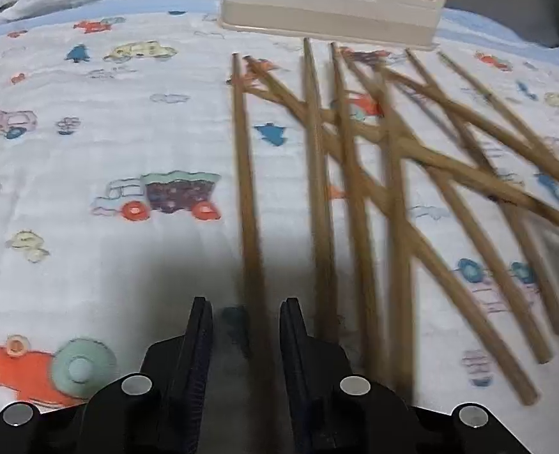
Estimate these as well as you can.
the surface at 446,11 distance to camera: 39.0 cm.
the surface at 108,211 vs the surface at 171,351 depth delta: 6.2 cm.
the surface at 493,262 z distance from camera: 16.2 cm.
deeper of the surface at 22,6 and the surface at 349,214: The surface at 22,6.
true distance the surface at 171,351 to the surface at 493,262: 14.4 cm.
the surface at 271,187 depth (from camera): 17.4 cm.
